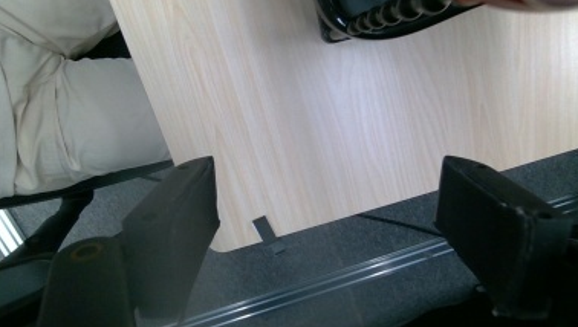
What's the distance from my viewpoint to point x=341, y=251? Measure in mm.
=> 1225 millimetres
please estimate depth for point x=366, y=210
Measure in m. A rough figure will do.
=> 0.49 metres
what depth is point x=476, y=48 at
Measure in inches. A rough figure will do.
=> 17 inches
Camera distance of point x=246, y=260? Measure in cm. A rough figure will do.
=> 122 centimetres
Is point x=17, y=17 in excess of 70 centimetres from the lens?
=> no
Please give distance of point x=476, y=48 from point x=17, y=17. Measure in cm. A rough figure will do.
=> 63 centimetres
